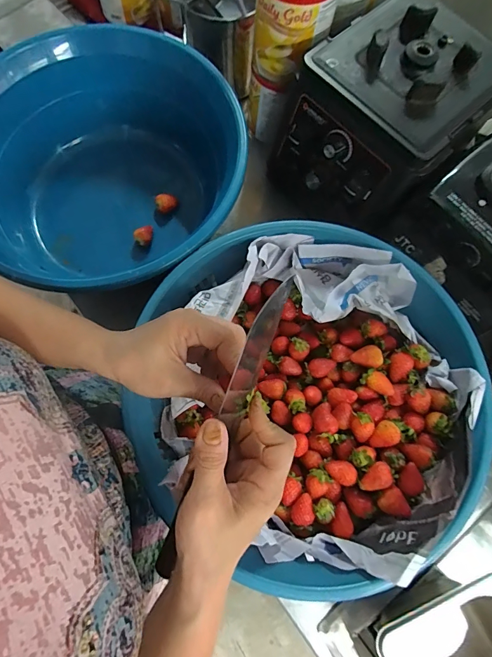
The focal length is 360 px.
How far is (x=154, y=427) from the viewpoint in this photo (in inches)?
15.31

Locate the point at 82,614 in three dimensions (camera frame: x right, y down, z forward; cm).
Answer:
(-8.1, 14.0, 17.3)

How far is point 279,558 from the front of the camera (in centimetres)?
35.1

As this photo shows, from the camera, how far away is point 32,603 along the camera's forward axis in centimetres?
16.4

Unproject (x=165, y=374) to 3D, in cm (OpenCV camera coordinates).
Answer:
(-6.1, 3.4, 26.3)

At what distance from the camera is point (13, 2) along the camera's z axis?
0.658 meters

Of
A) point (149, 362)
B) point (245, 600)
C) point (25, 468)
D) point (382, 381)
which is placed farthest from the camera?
point (245, 600)

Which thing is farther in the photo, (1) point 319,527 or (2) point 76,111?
(2) point 76,111

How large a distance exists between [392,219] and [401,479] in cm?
31.4

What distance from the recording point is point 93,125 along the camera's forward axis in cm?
56.5

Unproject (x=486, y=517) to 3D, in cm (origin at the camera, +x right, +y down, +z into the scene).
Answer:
(31.7, 25.1, 51.2)

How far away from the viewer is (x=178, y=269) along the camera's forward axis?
1.331 feet

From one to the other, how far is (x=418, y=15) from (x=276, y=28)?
16.0 centimetres

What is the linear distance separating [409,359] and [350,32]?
390mm

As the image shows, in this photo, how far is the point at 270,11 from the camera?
422 millimetres

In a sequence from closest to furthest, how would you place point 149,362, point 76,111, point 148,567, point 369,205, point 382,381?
point 149,362 → point 148,567 → point 382,381 → point 369,205 → point 76,111

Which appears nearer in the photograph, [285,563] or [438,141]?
[285,563]

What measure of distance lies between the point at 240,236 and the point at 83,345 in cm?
22.4

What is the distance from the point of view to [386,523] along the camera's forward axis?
38.3 cm

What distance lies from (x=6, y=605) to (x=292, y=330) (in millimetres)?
371

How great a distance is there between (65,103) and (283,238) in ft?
1.351

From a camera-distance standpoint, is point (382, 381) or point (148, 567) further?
point (382, 381)

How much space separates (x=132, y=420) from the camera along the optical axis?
0.367 meters
